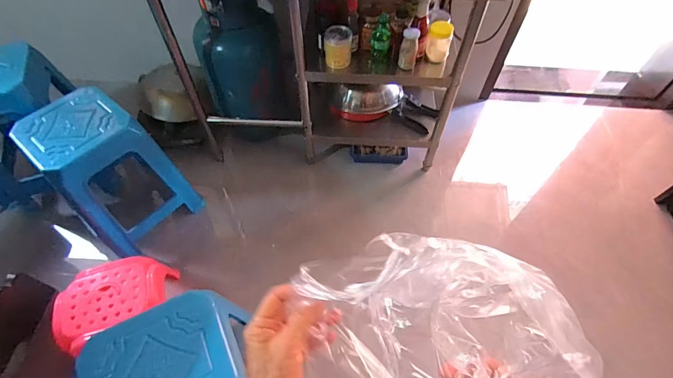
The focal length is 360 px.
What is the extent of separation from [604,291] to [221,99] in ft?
5.08

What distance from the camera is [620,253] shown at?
4.094ft

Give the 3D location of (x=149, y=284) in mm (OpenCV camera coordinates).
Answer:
(-563, 287, 1077)

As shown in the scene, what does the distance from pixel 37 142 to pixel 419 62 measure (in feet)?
3.89

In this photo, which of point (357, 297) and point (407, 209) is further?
point (407, 209)

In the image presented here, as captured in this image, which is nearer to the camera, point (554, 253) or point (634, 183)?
point (554, 253)

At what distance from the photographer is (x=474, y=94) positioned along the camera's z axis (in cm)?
167.3

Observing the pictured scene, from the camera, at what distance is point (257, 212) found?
157.3cm

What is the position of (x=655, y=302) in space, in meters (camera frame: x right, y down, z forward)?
(1.063, 0.378, 1.192)

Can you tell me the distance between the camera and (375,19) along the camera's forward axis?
1110 mm

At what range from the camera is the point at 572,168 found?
1.57 metres

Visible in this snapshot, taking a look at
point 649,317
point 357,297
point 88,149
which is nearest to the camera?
point 357,297

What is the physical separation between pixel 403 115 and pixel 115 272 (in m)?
1.15

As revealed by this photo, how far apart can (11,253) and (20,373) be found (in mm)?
524

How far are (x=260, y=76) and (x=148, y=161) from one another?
53.5 centimetres

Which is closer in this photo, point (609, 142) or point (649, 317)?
point (649, 317)

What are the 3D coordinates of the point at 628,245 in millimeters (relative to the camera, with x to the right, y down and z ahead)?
(1026, 200, 1257)

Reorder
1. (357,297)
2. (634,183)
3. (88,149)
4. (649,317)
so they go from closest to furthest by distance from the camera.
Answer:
(357,297)
(88,149)
(649,317)
(634,183)

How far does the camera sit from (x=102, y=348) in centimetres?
71.2

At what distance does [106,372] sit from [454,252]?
73.6cm

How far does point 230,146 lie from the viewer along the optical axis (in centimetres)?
157.5

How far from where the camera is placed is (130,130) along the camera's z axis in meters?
1.10

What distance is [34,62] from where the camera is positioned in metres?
1.28
